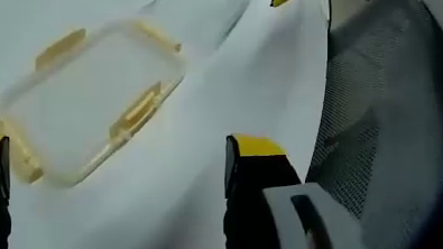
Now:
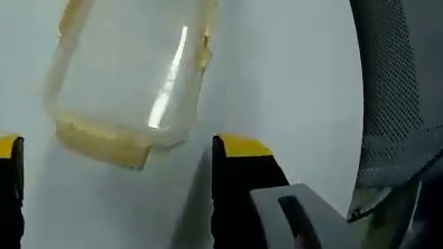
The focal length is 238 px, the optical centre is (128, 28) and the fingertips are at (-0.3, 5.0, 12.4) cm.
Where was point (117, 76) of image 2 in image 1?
[54, 114]
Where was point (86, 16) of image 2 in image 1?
[65, 64]
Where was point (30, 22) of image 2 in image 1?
[25, 48]
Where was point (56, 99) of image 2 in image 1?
[6, 107]
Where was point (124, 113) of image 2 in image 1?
[40, 140]
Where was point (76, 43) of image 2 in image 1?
[43, 80]
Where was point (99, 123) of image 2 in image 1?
[23, 139]
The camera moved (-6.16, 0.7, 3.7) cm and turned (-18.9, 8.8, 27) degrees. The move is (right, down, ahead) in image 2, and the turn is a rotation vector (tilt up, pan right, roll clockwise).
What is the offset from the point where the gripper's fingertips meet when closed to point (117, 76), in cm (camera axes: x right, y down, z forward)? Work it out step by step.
Match in image 1: (54, 114)
Lens distortion: large, but it mostly cancels out here
With the camera's turn undone = (54, 114) rotated by (18.9, -8.8, -27) degrees = (50, 68)
Disparity in x = 50 - 117 = -67 px
Pixels from centre = 50 - 128 = -78 px
Depth = (focal length × move right - pixels from centre × move ahead) / disparity = (238 × (-6.16) - (-78) × 3.7) / (-67) = (-1466.08 - (-288.6)) / (-67) = -1177.48 / (-67) = 17.6 cm
Right of the camera = (x - centre x) × depth / focal length = (117 - 128) × 17.6 / 238 = -0.8 cm
Down from the camera = (y - centre y) × depth / focal length = (76 - 28) × 17.6 / 238 = 3.5 cm
From the fingertips = (right, down, depth) - fingertips = (-0.8, 3.5, 17.6) - (-0.3, 5.0, 12.4) = (-0.5, -1.5, 5.2) cm
Would closing now pinch that exact spot? no
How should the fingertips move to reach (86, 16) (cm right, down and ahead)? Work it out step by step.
Match in image 1: (65, 64)
Lens distortion: small
With the camera's turn undone = (65, 64) rotated by (18.9, -8.8, -27) degrees = (32, 22)
Disparity in x = 32 - 86 = -54 px
Pixels from centre = 32 - 128 = -96 px
Depth = (focal length × move right - pixels from centre × move ahead) / disparity = (238 × (-6.16) - (-96) × 3.7) / (-54) = (-1466.08 - (-355.2)) / (-54) = -1110.88 / (-54) = 20.6 cm
Right of the camera = (x - centre x) × depth / focal length = (86 - 128) × 20.6 / 238 = -3.6 cm
Down from the camera = (y - centre y) × depth / focal length = (16 - 28) × 20.6 / 238 = -1.0 cm
From the fingertips = (right, down, depth) - fingertips = (-3.6, -1.0, 20.6) - (-0.3, 5.0, 12.4) = (-3.3, -6.0, 8.2) cm
Would closing now pinch that exact spot? no
